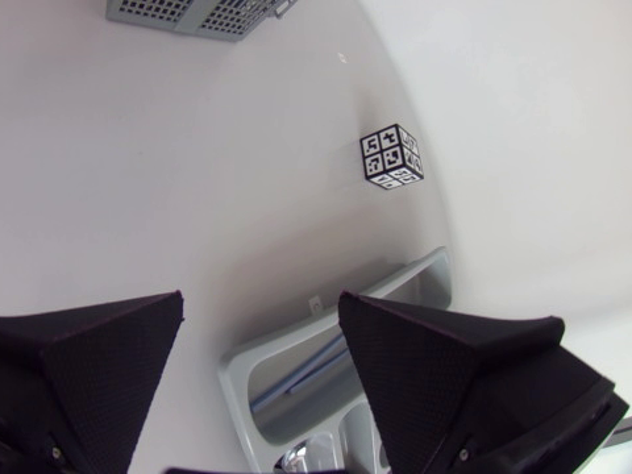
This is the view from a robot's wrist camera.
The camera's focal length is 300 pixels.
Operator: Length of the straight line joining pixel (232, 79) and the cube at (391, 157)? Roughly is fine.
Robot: About 21 cm.
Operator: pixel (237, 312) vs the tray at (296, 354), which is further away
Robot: The tray at (296, 354).
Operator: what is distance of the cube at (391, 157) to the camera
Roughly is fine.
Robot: About 35 cm.
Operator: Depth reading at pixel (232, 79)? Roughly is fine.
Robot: About 24 cm.
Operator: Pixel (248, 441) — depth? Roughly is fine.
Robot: About 16 cm.
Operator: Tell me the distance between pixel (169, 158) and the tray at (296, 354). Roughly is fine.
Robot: About 19 cm.
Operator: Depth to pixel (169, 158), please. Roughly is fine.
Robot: About 19 cm.
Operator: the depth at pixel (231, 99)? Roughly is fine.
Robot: About 24 cm.
